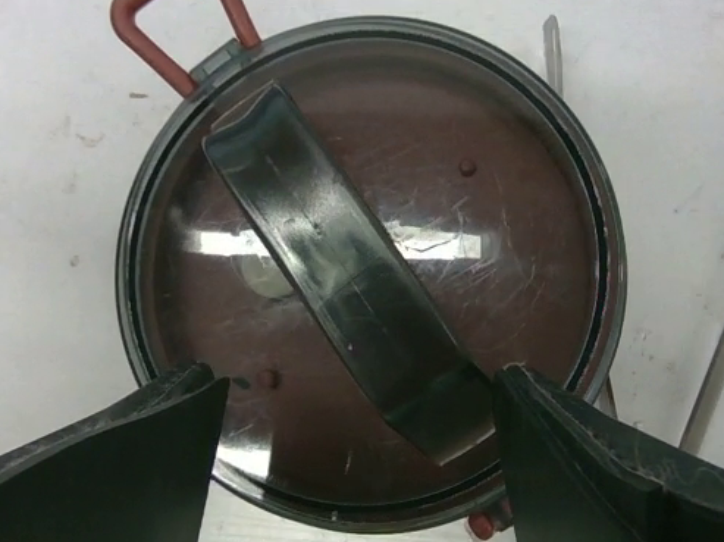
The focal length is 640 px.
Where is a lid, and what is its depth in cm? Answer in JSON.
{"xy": [439, 132], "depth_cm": 17.8}
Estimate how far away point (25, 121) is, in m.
0.408
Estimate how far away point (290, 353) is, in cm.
18.5
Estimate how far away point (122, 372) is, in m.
0.378
